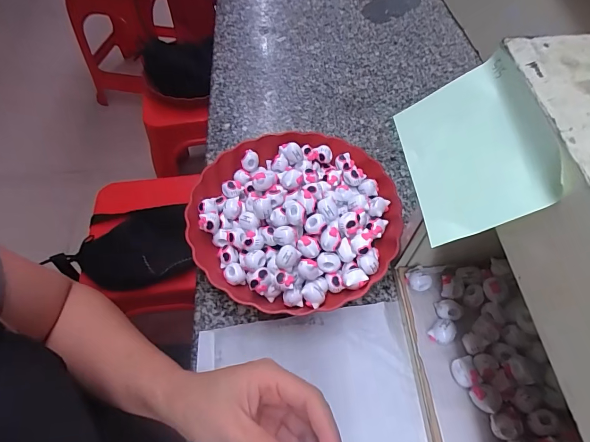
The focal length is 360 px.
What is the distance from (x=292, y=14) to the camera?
2.609 ft

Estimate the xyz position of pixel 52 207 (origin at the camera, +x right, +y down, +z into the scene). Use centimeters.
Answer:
(-115.2, -6.6, 173.2)

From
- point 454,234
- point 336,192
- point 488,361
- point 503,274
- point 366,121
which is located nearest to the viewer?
point 454,234

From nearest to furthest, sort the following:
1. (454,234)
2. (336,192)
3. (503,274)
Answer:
(454,234), (503,274), (336,192)

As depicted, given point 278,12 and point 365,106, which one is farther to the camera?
point 278,12

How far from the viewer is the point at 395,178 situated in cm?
52.4

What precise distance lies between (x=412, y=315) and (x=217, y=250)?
23.4 cm

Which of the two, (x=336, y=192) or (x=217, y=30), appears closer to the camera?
(x=336, y=192)

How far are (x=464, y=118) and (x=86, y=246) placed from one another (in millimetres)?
758

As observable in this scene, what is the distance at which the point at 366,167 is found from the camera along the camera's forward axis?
1.581ft

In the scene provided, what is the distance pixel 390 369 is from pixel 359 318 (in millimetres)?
59

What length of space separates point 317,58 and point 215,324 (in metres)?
0.53

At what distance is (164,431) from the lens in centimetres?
43.0

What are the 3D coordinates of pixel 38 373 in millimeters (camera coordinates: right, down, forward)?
(-181, 108, 258)

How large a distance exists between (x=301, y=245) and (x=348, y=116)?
293mm

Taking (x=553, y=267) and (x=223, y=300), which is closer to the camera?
(x=553, y=267)

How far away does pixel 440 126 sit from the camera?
229 millimetres

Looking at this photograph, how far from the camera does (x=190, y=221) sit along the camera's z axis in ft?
1.40

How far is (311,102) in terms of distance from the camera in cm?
61.7

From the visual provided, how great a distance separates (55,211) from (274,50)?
153.6cm

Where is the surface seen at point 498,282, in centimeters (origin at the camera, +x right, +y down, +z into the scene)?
(20.9, 6.4, 37.5)

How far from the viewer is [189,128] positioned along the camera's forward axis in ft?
3.36

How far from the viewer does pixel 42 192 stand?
174.4cm
